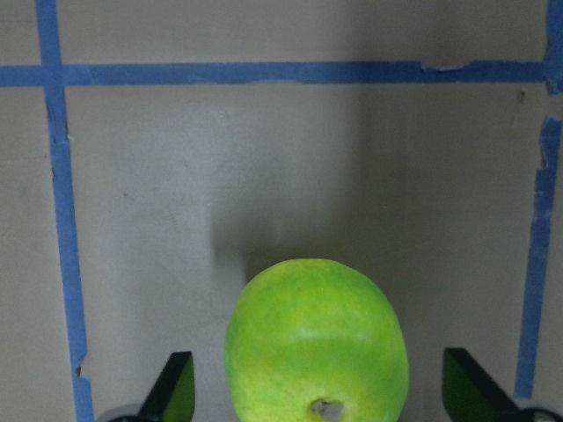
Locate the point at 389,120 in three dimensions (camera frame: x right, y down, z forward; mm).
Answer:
(50, -44, 195)

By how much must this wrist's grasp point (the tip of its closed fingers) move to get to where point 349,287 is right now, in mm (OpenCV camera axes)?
(14, -27, 5)

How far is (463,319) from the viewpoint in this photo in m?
0.213

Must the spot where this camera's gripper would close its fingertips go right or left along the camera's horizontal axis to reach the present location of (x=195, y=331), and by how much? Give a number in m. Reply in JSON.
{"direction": "left", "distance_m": 0.059}

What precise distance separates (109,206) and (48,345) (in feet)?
0.280

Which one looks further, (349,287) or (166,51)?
(166,51)

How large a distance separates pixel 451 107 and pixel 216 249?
0.134m

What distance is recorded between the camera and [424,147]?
197mm

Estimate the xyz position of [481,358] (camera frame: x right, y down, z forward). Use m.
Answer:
(0.105, 0.078, 0.217)

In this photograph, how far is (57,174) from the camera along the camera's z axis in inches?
7.91

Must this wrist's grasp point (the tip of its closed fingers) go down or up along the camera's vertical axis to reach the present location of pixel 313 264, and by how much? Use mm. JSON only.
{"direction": "up", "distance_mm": 35}

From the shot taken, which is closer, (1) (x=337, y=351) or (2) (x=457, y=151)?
(1) (x=337, y=351)

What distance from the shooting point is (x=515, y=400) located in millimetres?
221

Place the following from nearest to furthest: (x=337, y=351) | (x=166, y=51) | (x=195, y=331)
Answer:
(x=337, y=351)
(x=166, y=51)
(x=195, y=331)

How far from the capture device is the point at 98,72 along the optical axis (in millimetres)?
192

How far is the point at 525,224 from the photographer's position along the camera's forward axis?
0.668 feet

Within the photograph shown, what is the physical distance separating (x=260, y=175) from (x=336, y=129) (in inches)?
1.68

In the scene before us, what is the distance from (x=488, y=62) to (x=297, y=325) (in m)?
0.149

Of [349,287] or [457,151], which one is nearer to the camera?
[349,287]

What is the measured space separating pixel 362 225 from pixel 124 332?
137mm

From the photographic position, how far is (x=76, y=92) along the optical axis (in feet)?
0.636

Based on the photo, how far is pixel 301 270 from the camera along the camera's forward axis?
0.172 m

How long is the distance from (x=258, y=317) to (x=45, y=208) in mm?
126

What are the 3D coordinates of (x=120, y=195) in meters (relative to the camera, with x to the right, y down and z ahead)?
(-0.081, -0.008, 0.203)

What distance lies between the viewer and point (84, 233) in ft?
0.677

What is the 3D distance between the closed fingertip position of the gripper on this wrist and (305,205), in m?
0.075

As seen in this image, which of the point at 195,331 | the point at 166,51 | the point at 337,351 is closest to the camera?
the point at 337,351
